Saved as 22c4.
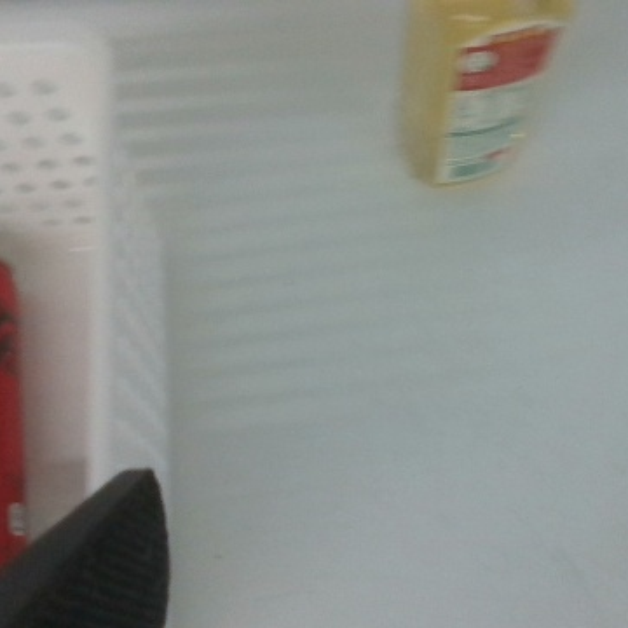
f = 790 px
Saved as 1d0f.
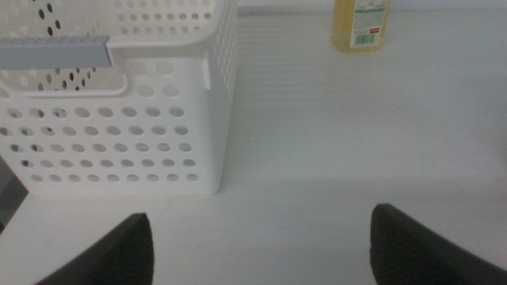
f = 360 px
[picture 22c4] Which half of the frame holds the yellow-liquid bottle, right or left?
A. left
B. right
B. right
